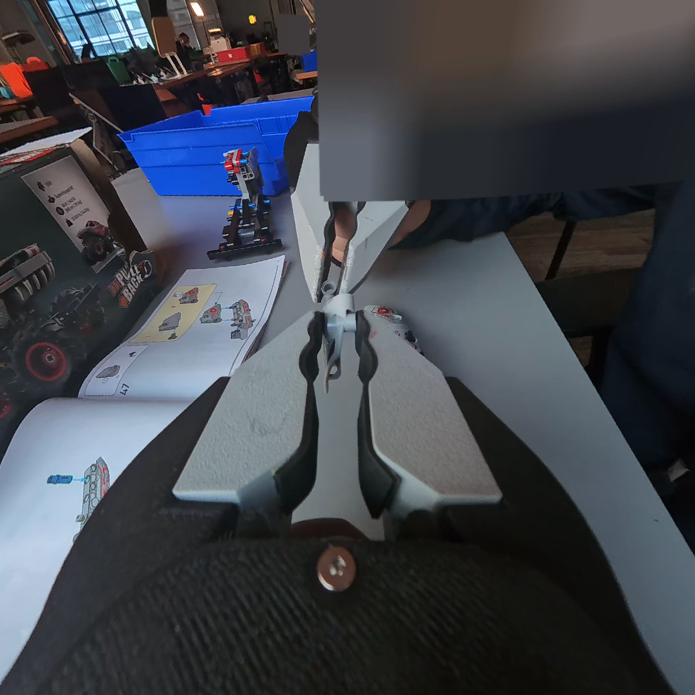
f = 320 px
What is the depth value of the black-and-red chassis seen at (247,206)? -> The depth is 40.7 cm.
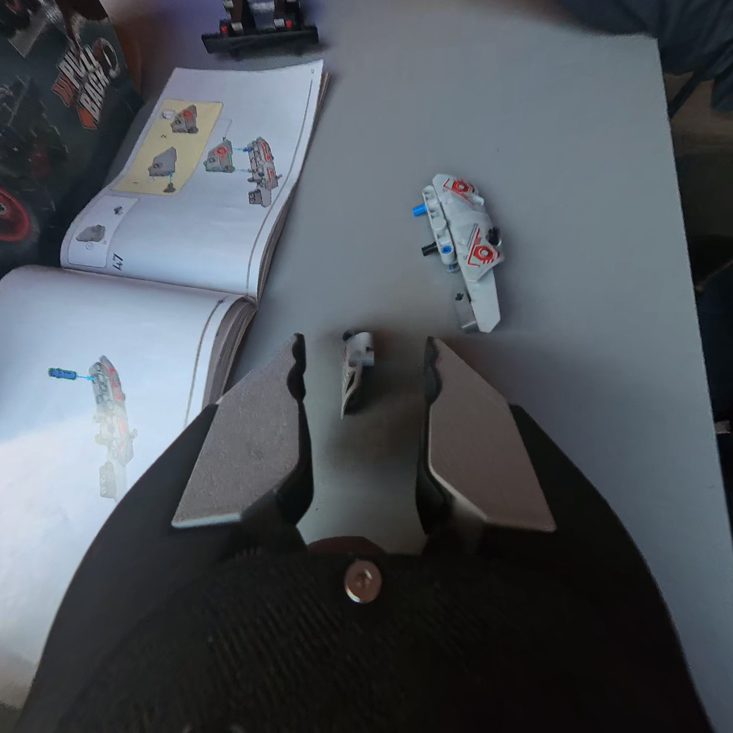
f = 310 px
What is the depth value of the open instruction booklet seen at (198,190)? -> The depth is 20.3 cm.
